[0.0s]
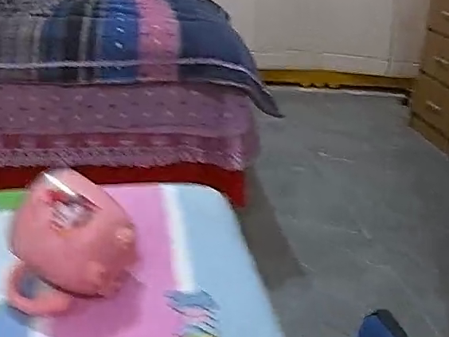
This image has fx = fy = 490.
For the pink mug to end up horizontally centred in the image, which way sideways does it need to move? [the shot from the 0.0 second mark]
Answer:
Right
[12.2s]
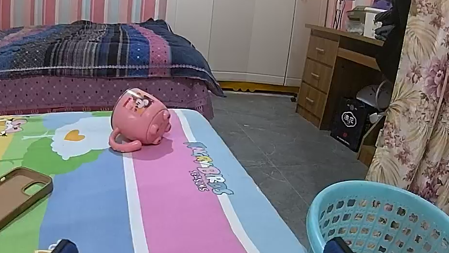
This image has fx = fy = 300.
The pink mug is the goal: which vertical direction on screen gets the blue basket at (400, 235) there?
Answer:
Up
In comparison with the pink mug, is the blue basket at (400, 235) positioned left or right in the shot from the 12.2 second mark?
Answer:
Right
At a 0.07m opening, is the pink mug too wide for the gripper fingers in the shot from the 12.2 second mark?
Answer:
Yes
